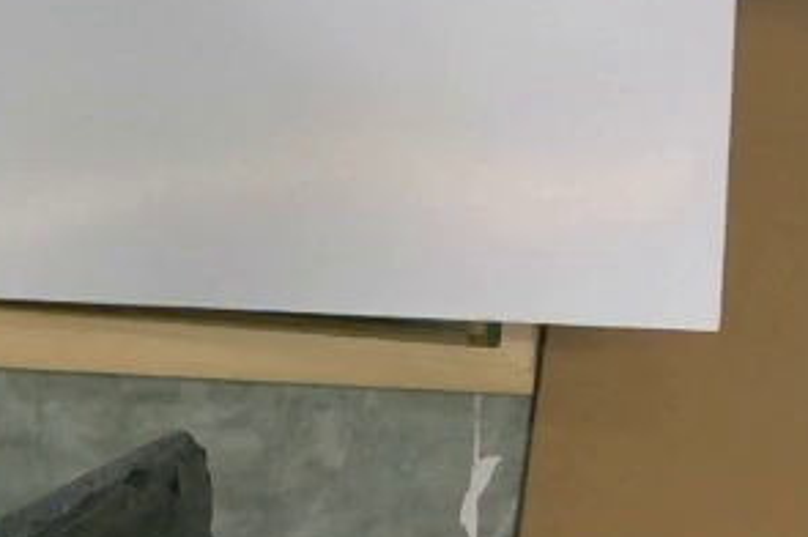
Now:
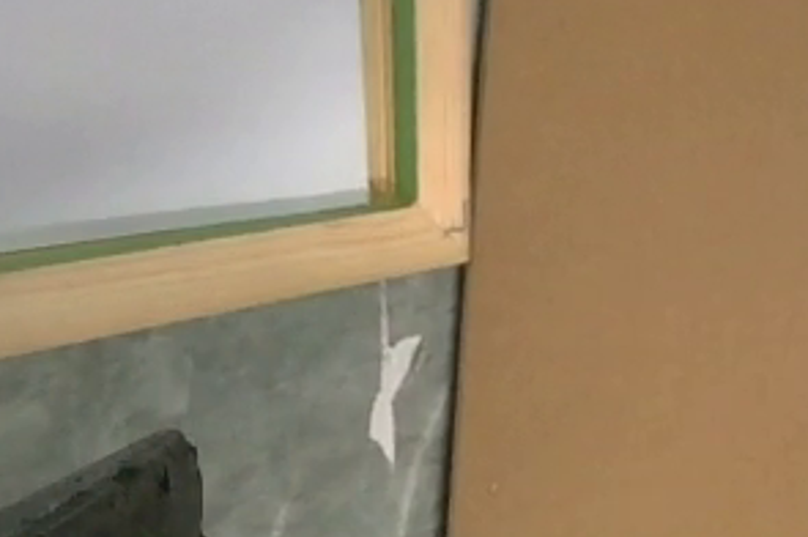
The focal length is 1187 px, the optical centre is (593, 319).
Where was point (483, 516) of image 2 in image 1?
out of view
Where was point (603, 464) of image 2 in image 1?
out of view
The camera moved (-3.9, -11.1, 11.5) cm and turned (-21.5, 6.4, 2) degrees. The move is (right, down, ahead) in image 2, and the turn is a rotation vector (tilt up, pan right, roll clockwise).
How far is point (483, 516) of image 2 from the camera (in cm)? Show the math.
Same point in image 1: out of view, so can't triangulate
Depth by eye ≈ 31.2 cm
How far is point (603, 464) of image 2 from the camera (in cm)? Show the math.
Same point in image 1: out of view, so can't triangulate
Depth by eye ≈ 34.1 cm
